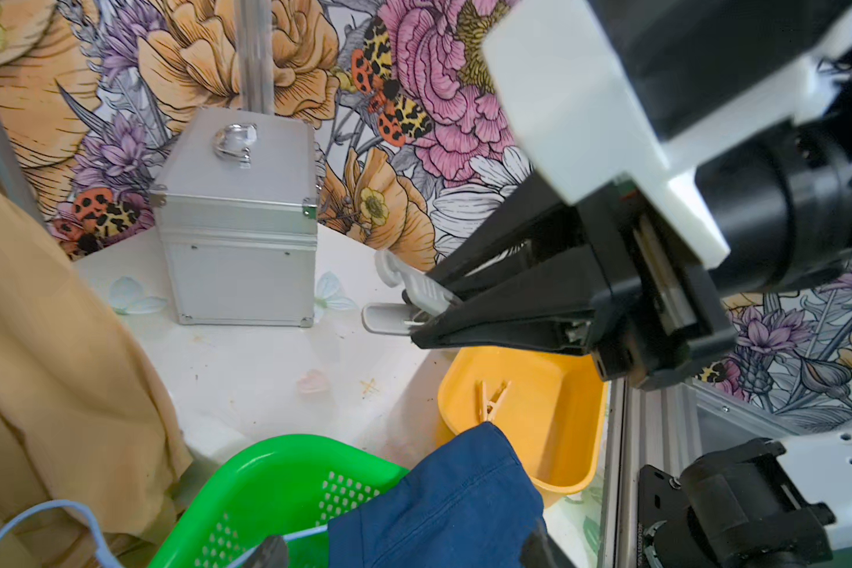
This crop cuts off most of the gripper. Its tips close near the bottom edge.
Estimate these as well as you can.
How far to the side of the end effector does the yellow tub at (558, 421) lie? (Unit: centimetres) right by 18.4
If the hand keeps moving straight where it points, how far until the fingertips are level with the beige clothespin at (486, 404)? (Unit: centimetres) 32.1
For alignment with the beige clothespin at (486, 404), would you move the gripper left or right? right
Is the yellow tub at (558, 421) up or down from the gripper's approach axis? down
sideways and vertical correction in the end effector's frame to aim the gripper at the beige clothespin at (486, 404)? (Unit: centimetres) right by 9.0 / down by 19.1
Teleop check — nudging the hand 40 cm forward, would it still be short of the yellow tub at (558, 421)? no
